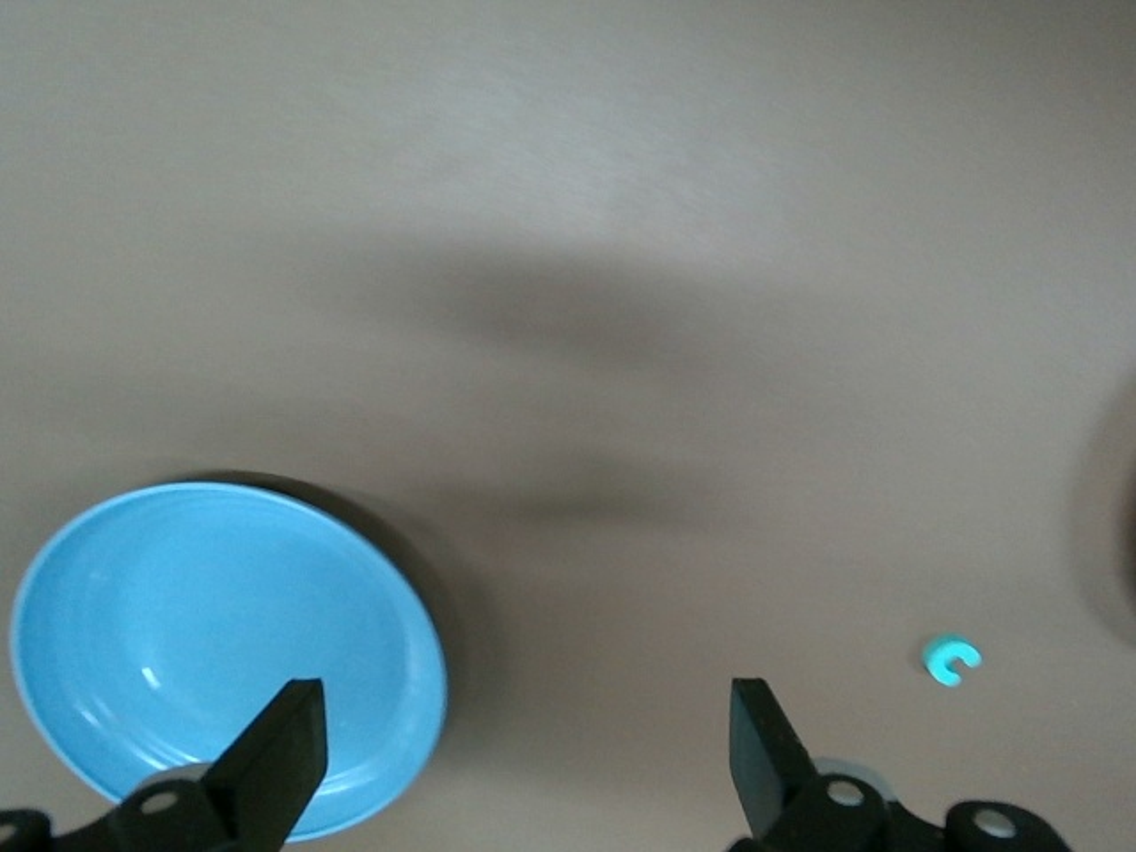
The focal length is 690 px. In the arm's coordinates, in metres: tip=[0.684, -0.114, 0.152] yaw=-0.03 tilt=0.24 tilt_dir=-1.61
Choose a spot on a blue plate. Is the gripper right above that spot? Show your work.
Blue plate: pixel (171, 607)
Spot straight below the gripper: (550, 455)
Error right in the picture ~ -0.187 m
Error up in the picture ~ -0.072 m
Picture right, in the arm's axes = (cos(yaw), sin(yaw)) = (cos(-0.03), sin(-0.03)) = (1.000, -0.030)
Picture up, in the arm's axes = (-sin(yaw), cos(yaw)) = (0.030, 1.000)
Move = error right * picture right + error up * picture up = -0.187 * (1.000, -0.030) + (-0.072) * (0.030, 1.000) = (-0.189, -0.066) m
New position = tip + move = (0.684, -0.114) + (-0.189, -0.066) = (0.495, -0.180) m
Distance to move = sqrt((-0.189)**2 + (-0.066)**2) = 0.200 m
Lined up (within 0.02 m)? 0.200 >= 0.02, so no
